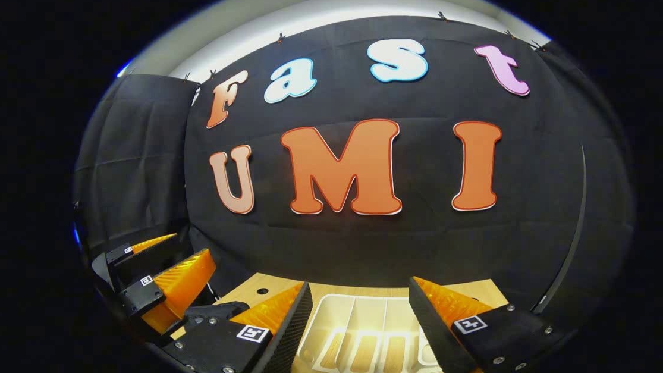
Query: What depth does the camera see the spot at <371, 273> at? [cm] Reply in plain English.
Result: About 63.4cm from the camera.
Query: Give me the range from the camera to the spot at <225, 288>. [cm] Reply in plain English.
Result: I'd say 86.9cm.
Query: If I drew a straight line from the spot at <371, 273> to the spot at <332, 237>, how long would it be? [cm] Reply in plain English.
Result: roughly 22.2cm
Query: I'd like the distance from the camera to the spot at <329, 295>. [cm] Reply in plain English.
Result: Its depth is about 41.5cm.
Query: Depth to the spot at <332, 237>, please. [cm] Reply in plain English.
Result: Around 63.8cm.
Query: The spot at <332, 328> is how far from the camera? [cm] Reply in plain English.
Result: Depth: 41.1cm.
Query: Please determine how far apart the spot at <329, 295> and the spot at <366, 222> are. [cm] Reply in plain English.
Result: Best guess: 27.9cm.
